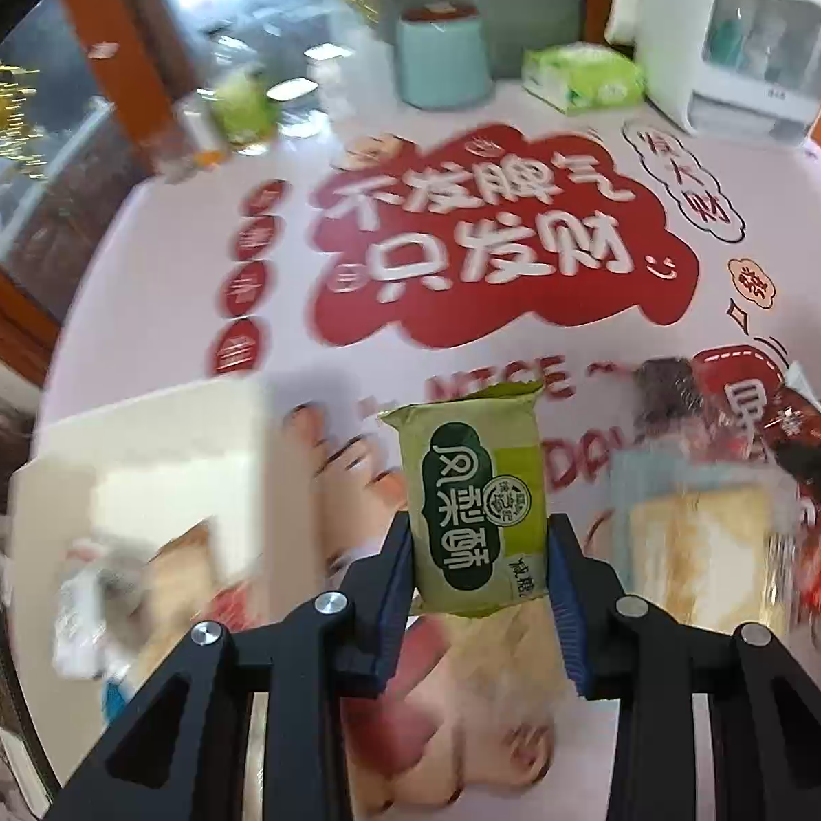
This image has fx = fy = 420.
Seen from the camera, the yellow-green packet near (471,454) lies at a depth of 109 mm.
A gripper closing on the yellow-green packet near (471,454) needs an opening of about 36 mm.
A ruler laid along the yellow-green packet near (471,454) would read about 58 mm.
